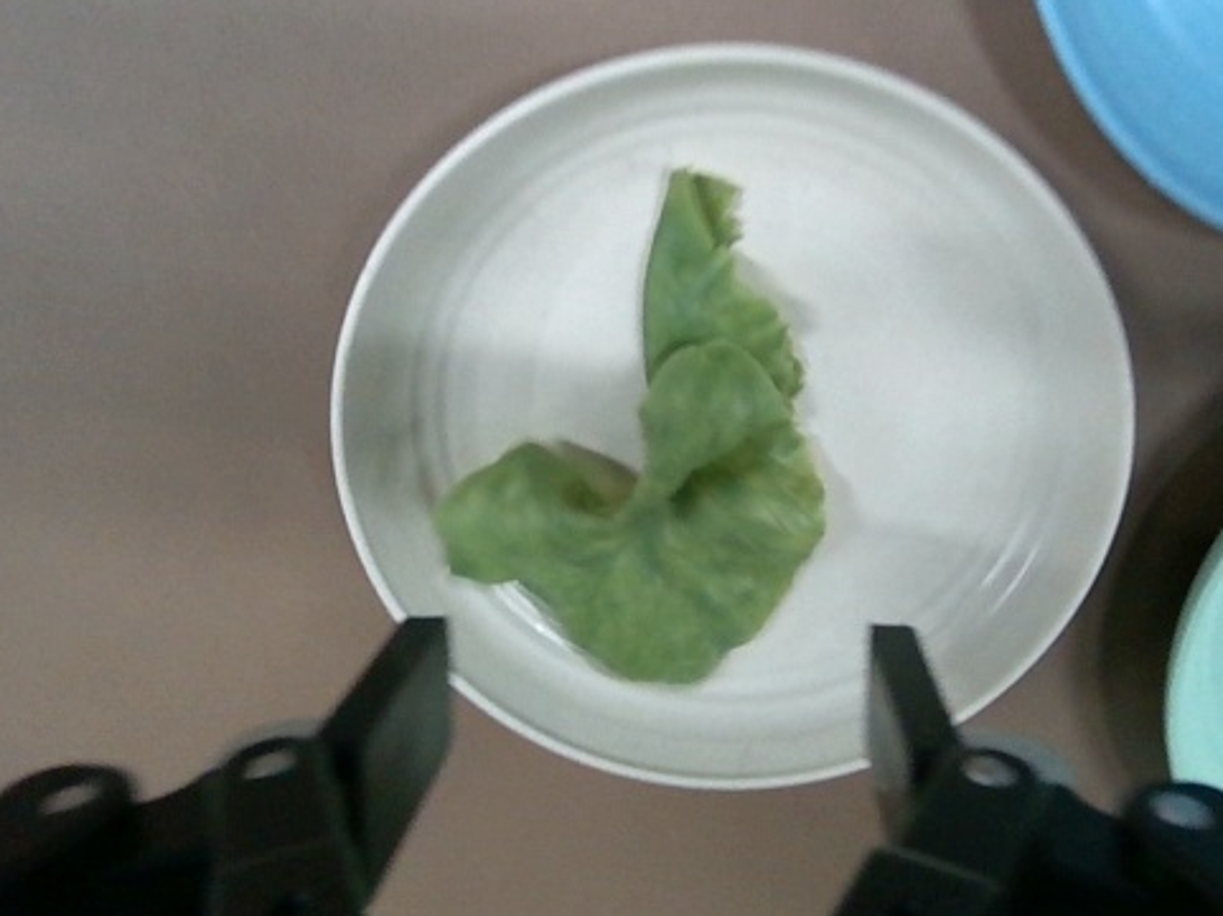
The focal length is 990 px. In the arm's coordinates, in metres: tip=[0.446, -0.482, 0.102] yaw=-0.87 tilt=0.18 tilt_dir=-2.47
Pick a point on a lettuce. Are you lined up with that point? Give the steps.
Lettuce: at (657, 479)
Going straight down, the gripper lands at: (680, 479)
Offset right in the picture ≈ -0.006 m
Offset up in the picture ≈ 0.000 m
Picture right, in the arm's axes = (cos(yaw), sin(yaw)) = (cos(-0.87), sin(-0.87)) = (0.645, -0.764)
Picture up, in the arm's axes = (-sin(yaw), cos(yaw)) = (0.764, 0.645)
Move = offset right × picture right + offset up × picture up = -0.006 × (0.645, -0.764) + 0.000 × (0.764, 0.645) = (-0.004, 0.005) m
New position = tip + move = (0.446, -0.482) + (-0.004, 0.005) = (0.442, -0.477) m
Length of the move = √((-0.004)² + 0.005²) = 0.006 m
Lined up (within 0.02 m)? 0.006 < 0.02, so yes
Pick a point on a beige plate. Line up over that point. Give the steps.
Beige plate: at (992, 337)
Going straight down, the gripper lands at: (680, 479)
Offset right in the picture ≈ 0.080 m
Offset up in the picture ≈ 0.032 m
Picture right, in the arm's axes = (cos(yaw), sin(yaw)) = (cos(-0.87), sin(-0.87)) = (0.645, -0.764)
Picture up, in the arm's axes = (-sin(yaw), cos(yaw)) = (0.764, 0.645)
Move = offset right × picture right + offset up × picture up = 0.080 × (0.645, -0.764) + 0.032 × (0.764, 0.645) = (0.076, -0.040) m
New position = tip + move = (0.446, -0.482) + (0.076, -0.040) = (0.522, -0.522) m
Length of the move = √(0.076² + (-0.040)²) = 0.086 m
Lined up before moving (within 0.02 m)? 0.086 ≥ 0.02, so no
